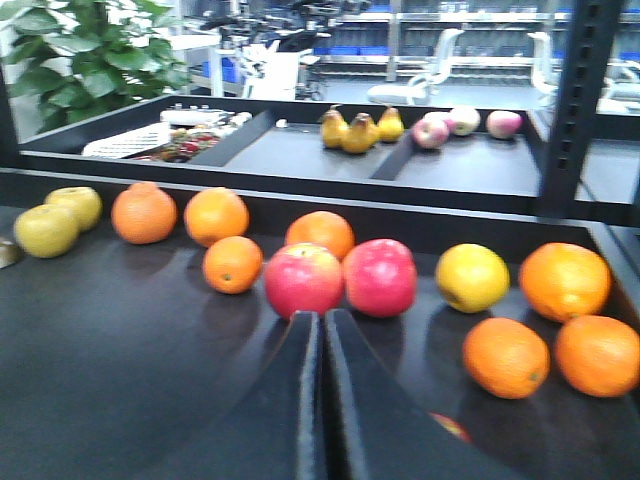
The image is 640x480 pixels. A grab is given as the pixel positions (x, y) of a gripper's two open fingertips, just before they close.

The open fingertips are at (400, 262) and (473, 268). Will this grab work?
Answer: No

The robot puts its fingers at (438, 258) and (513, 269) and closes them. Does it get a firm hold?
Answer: No

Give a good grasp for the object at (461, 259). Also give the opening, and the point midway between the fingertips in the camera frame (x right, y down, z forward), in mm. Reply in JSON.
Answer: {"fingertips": [[434, 264], [511, 280]], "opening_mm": 90, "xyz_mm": [184, 57, 607]}

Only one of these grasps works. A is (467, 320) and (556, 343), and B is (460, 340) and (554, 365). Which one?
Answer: B

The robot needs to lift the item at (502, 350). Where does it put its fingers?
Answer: [[462, 338], [545, 382]]

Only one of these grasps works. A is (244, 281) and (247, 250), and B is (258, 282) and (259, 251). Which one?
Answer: A

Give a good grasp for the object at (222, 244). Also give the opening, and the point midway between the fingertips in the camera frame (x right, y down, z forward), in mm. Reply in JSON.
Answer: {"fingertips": [[199, 271], [265, 258]], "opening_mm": 89, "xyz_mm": [-114, 52, 652]}

